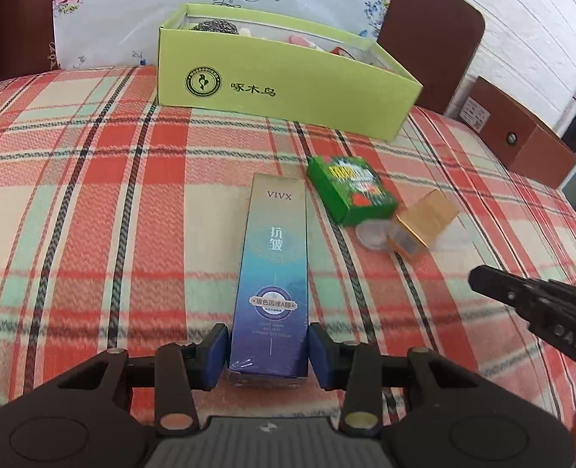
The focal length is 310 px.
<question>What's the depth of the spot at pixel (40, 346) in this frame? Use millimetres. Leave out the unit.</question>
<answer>121</answer>
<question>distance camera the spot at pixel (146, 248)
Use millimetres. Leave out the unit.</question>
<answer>184</answer>
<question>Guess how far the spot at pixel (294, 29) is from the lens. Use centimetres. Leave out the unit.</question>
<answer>37.1</answer>
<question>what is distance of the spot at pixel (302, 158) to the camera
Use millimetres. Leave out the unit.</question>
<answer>287</answer>
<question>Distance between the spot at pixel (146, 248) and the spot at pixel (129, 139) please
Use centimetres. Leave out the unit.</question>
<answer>12.2</answer>
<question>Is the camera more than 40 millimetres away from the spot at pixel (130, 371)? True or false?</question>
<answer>True.</answer>
